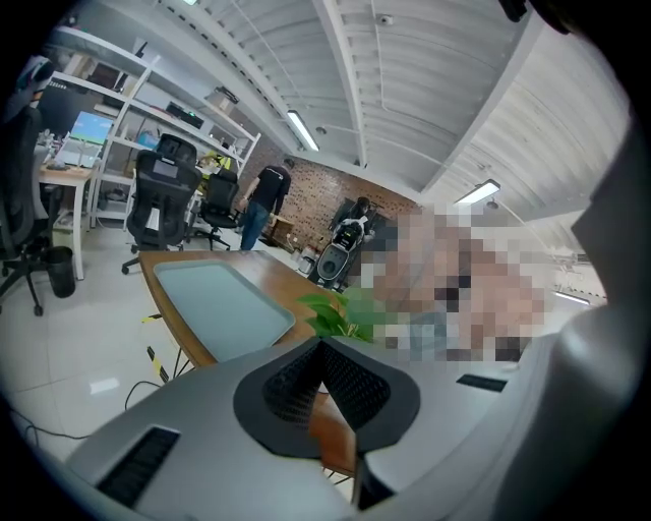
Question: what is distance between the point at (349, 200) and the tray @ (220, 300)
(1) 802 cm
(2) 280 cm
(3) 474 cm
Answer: (2) 280 cm

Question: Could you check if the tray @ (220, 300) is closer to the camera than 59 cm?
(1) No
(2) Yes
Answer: (2) Yes

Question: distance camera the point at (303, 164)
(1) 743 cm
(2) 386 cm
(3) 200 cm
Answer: (2) 386 cm

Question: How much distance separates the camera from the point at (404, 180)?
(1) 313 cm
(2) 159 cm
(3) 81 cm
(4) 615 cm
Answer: (1) 313 cm

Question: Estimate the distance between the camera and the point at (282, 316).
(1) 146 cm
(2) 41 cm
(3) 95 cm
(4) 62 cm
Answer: (2) 41 cm

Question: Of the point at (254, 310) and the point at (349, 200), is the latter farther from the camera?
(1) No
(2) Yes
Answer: (2) Yes

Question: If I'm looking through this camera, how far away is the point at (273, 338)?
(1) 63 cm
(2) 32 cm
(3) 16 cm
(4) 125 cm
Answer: (2) 32 cm

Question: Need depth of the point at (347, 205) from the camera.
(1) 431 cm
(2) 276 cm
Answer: (2) 276 cm

